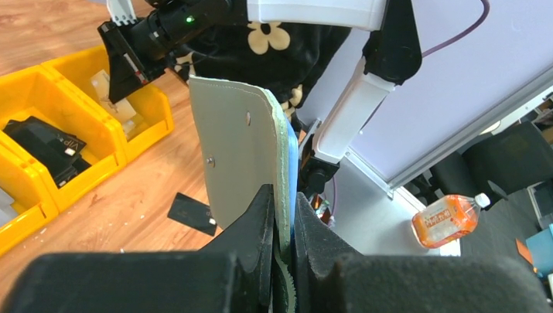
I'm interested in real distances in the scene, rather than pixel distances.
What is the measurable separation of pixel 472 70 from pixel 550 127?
19.295ft

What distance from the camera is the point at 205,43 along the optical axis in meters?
0.70

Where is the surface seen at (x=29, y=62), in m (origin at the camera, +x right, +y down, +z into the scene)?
(-0.413, -0.157, 0.563)

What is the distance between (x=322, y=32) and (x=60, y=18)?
0.52 metres

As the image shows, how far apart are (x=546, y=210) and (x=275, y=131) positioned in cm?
537.9

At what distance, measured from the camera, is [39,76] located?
48.0cm

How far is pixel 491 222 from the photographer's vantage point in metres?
3.38

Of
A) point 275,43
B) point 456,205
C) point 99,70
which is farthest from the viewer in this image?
point 456,205

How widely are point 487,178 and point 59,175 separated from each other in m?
2.60

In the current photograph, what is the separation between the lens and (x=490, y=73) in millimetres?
732

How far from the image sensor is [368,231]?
31.89 inches

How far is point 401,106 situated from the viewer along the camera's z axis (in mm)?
852

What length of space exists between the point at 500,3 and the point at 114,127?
2.510 feet

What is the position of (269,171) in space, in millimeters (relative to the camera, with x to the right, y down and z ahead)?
(-3, 6, 138)

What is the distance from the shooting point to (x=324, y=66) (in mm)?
768

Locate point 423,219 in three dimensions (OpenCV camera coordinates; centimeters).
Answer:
(39.4, 17.0, 88.1)

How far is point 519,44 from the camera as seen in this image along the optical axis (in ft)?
2.24

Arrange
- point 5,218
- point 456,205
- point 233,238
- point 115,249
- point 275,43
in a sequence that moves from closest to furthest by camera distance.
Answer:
point 233,238
point 5,218
point 115,249
point 275,43
point 456,205

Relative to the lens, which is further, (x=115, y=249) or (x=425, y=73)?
(x=425, y=73)

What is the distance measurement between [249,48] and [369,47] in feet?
0.92

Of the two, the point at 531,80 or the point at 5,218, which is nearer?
the point at 5,218

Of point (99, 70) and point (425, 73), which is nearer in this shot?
point (99, 70)

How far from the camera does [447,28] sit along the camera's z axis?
71.7cm
